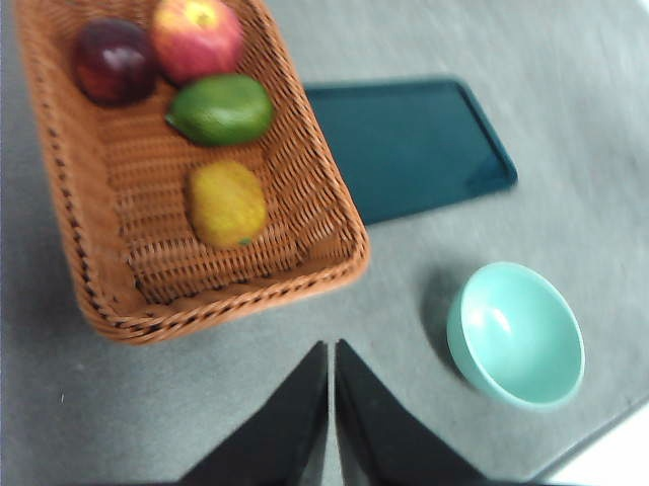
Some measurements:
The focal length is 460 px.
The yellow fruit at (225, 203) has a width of 2 inches.
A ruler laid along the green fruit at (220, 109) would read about 3 inches.
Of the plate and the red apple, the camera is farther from the plate.
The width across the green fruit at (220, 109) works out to 2 inches.
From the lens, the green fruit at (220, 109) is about 14 inches away.
